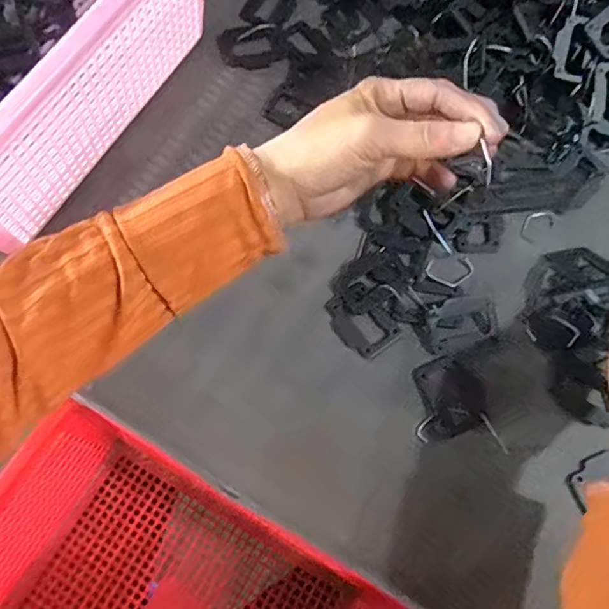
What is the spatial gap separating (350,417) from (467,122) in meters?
0.203

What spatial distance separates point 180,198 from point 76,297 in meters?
0.075

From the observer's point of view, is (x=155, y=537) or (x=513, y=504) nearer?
(x=513, y=504)

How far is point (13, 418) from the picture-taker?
266 millimetres

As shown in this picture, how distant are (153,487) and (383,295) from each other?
27.5 cm

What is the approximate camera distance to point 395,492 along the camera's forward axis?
33.9 centimetres

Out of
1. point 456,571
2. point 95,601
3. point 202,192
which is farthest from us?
point 95,601

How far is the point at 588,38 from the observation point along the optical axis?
0.420m

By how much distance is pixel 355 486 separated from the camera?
34.3cm

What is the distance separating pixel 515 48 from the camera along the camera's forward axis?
1.374 feet

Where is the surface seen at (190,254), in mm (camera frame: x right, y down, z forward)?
(-61, -27, 270)

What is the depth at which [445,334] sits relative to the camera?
365mm

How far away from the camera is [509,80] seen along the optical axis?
0.424 m

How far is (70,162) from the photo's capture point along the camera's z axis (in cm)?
36.5

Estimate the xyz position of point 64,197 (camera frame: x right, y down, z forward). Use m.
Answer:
(-0.182, -0.081, 0.385)

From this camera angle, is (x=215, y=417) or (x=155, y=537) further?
(x=155, y=537)

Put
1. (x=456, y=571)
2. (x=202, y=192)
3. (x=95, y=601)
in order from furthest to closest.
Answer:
(x=95, y=601), (x=456, y=571), (x=202, y=192)

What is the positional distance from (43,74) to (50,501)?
321 mm

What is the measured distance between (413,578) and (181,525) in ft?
0.723

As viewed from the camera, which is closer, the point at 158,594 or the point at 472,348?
the point at 472,348

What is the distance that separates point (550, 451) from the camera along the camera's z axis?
352 mm

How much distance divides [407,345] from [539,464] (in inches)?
4.70

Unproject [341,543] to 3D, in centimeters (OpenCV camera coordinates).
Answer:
(2.4, 15.6, 33.2)
